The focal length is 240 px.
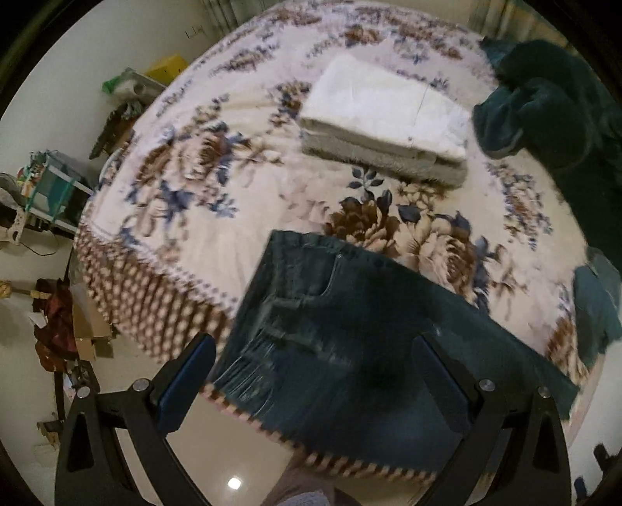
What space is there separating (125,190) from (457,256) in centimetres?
89.8

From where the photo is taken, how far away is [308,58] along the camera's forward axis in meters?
0.573

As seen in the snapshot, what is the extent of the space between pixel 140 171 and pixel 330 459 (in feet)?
2.872

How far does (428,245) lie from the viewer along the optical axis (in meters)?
0.412

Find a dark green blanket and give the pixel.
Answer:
(560, 113)

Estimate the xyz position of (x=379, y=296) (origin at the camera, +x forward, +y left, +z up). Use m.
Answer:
(0.361, -0.111, -0.052)

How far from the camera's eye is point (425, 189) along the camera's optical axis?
43.5cm

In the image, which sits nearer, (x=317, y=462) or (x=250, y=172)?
(x=317, y=462)

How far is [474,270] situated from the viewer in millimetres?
390

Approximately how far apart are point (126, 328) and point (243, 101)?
0.679 m

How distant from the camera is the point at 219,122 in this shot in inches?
21.30

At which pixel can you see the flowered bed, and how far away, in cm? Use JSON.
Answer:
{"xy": [187, 187], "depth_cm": 50.6}

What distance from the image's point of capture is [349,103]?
35.3 centimetres

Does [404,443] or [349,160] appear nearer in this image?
[404,443]

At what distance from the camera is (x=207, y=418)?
82.3 cm

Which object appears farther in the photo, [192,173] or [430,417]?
[192,173]

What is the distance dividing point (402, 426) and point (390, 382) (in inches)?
3.75

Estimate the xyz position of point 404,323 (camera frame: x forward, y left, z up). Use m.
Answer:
(0.348, -0.152, -0.096)

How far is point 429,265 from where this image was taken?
40.4 cm
